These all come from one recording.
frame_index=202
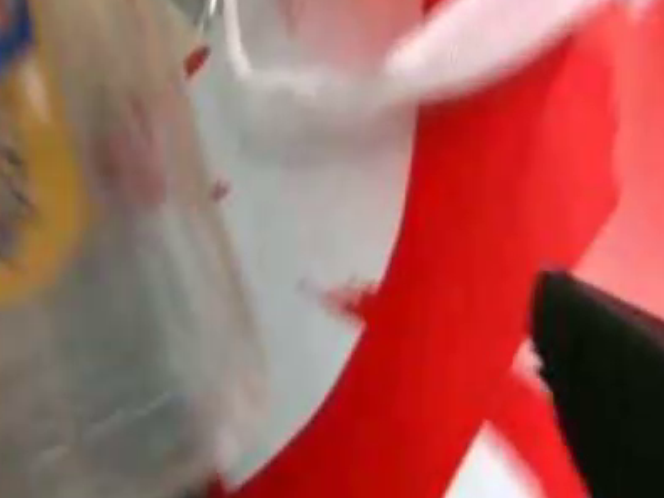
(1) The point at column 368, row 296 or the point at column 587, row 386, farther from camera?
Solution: The farther one is the point at column 368, row 296.
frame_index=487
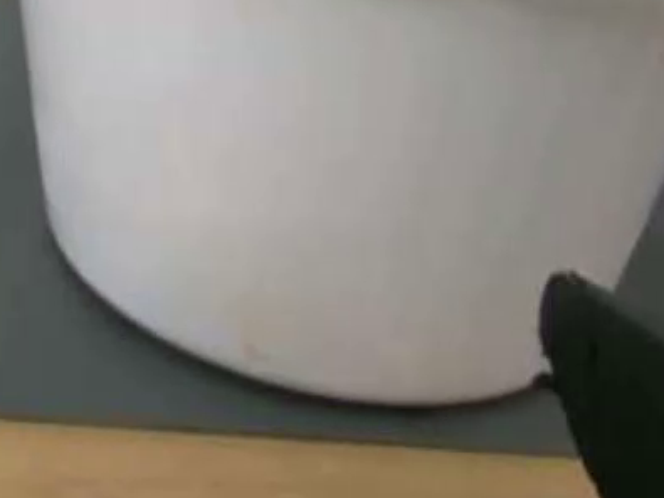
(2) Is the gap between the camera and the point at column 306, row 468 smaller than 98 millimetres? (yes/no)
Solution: no
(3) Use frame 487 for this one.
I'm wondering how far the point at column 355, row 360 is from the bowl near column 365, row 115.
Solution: About 52 millimetres, straight-line.
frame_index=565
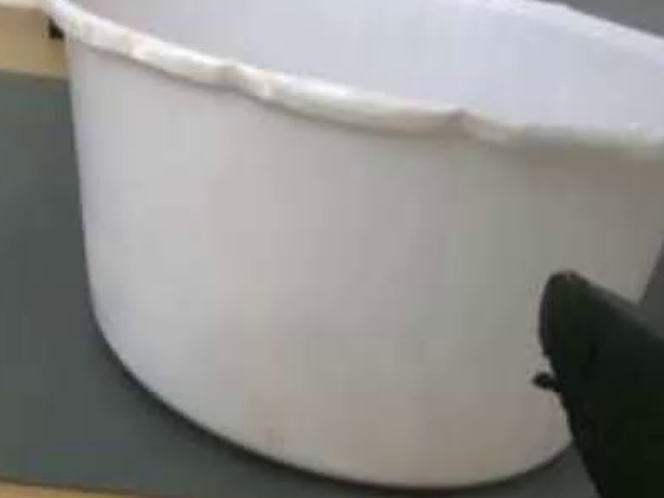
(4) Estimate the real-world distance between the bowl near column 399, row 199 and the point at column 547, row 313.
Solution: Roughly 77 millimetres.
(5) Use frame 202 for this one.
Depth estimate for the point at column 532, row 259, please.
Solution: That's 263 millimetres.
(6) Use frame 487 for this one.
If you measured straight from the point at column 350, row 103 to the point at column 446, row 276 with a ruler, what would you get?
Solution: The distance is about 43 millimetres.
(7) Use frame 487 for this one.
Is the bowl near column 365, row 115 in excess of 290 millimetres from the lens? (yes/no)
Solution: no
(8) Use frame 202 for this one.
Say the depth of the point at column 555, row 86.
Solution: Estimated at 265 millimetres.
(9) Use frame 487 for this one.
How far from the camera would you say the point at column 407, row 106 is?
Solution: 180 millimetres or so.
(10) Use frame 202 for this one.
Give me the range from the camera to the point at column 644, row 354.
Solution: Approximately 110 millimetres.
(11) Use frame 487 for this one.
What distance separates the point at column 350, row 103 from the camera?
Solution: It's 179 millimetres away.
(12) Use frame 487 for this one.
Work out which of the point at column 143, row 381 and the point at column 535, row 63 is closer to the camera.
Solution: The point at column 535, row 63 is closest.
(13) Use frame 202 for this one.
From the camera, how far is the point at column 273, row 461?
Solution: That's 306 millimetres.
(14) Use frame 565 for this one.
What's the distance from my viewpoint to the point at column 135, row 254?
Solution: 242 millimetres, roughly.
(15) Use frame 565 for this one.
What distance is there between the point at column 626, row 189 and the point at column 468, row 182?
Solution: 45 millimetres
